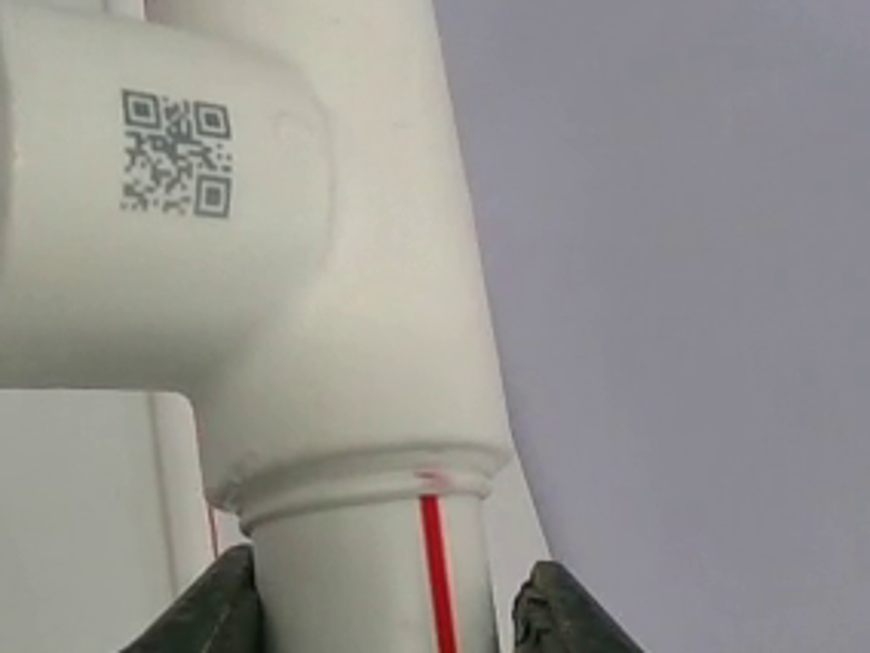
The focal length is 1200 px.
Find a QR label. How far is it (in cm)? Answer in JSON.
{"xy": [179, 170], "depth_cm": 11.0}
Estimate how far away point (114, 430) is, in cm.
53.8
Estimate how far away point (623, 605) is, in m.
0.671
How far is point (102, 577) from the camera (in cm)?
51.7
